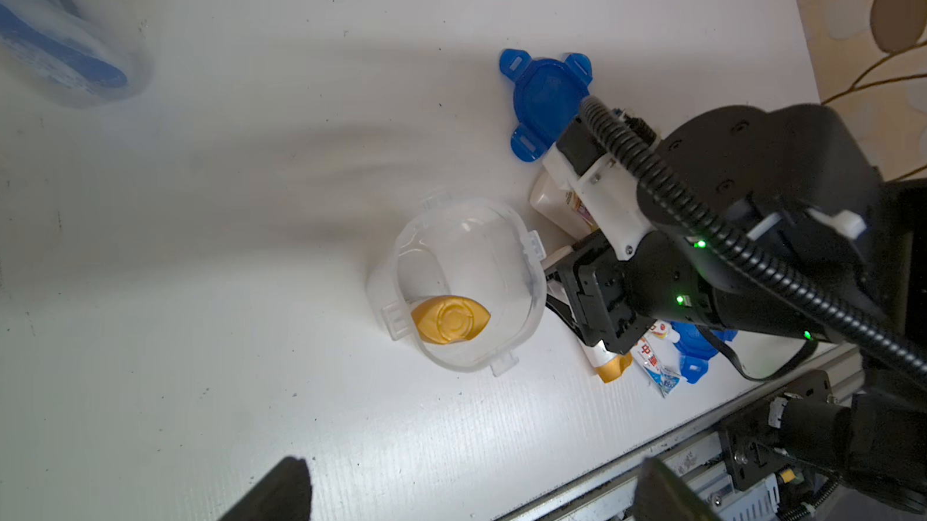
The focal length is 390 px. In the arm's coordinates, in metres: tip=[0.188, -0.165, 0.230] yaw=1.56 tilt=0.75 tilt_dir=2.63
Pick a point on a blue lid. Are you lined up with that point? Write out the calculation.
Blue lid: at (550, 83)
Where the gripper would land if lowered vertically: (352, 377)
Gap right in the image ≈ 0.169 m
Gap up in the image ≈ 0.252 m
Image right, in the arm's axes = (cos(yaw), sin(yaw)) = (cos(1.56), sin(1.56)) = (0.011, 1.000)
Image up, in the arm's axes = (-sin(yaw), cos(yaw)) = (-1.000, 0.011)
Move = gap right × image right + gap up × image up = 0.169 × (0.011, 1.000) + 0.252 × (-1.000, 0.011) = (-0.250, 0.172) m
Goal = tip + move = (0.188, -0.165) + (-0.250, 0.172) = (-0.062, 0.007) m
Length of the move = √((-0.250)² + 0.172²) = 0.303 m
Lined up (within 0.02 m)? 0.303 ≥ 0.02, so no
